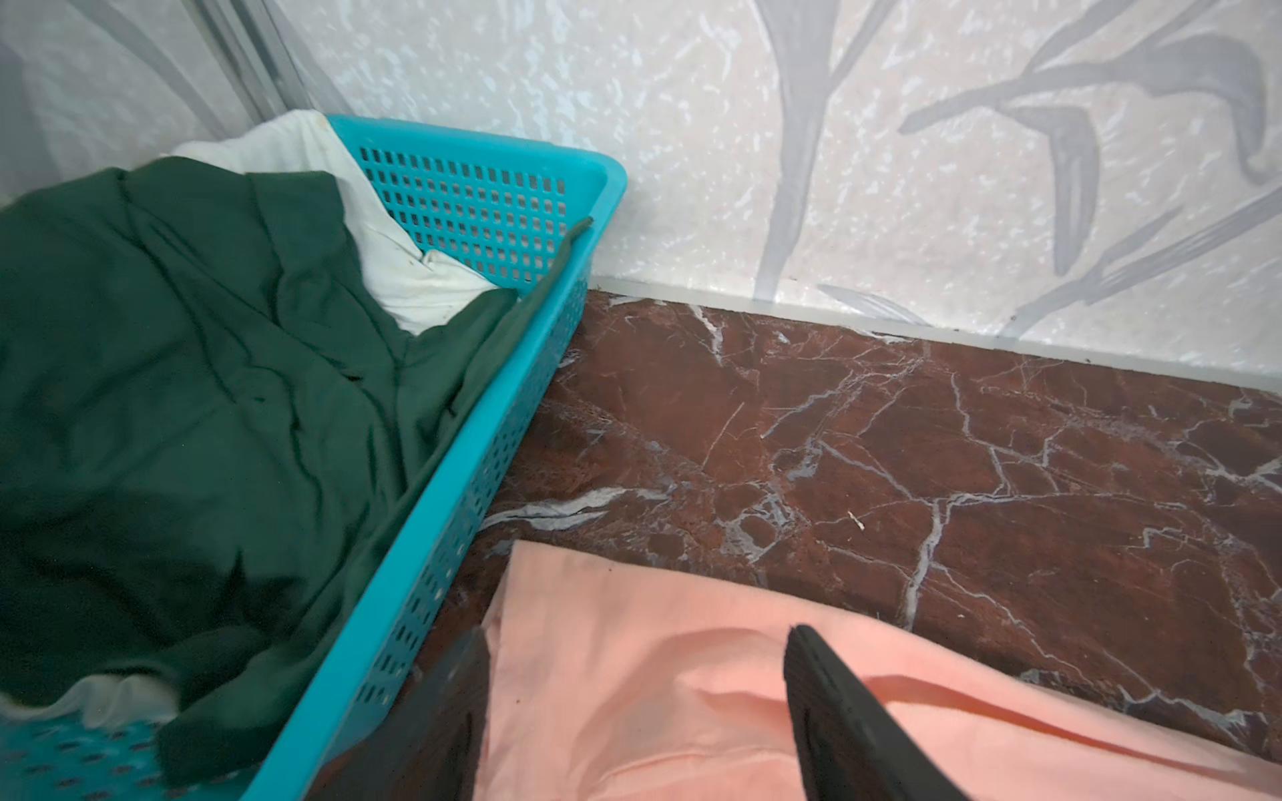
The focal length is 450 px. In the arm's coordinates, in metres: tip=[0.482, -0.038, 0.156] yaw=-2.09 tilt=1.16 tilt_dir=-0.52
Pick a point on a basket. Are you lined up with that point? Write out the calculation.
Basket: pixel (487, 198)
Where the gripper would land, going straight down: (631, 737)
Gap right in the picture ~ -0.109 m
Gap up in the picture ~ 0.302 m
Picture right, in the arm's axes = (cos(yaw), sin(yaw)) = (cos(-2.09), sin(-2.09)) = (-0.496, -0.868)
Picture up, in the arm's axes = (-sin(yaw), cos(yaw)) = (0.868, -0.496)
Move = gap right * picture right + gap up * picture up = -0.109 * (-0.496, -0.868) + 0.302 * (0.868, -0.496) = (0.316, -0.055) m
Target = tip + move = (0.482, -0.038) + (0.316, -0.055) = (0.798, -0.093) m
Length of the move = sqrt(0.316**2 + (-0.055)**2) = 0.321 m
Lined up (within 0.02 m)? 0.321 >= 0.02, so no
